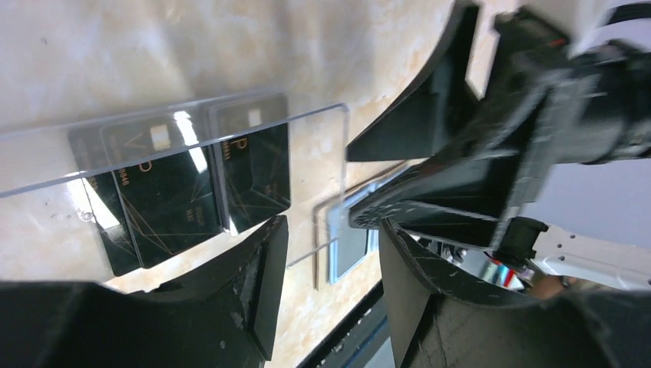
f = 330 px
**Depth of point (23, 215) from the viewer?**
5.9in

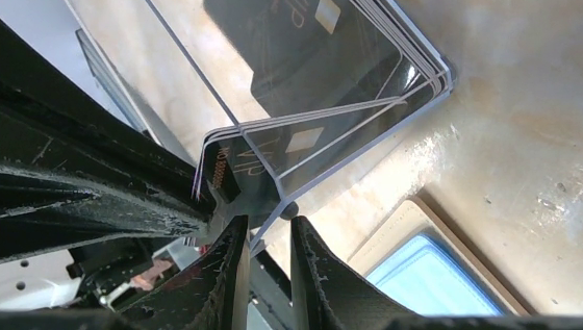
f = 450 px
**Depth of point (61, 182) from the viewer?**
4.5in

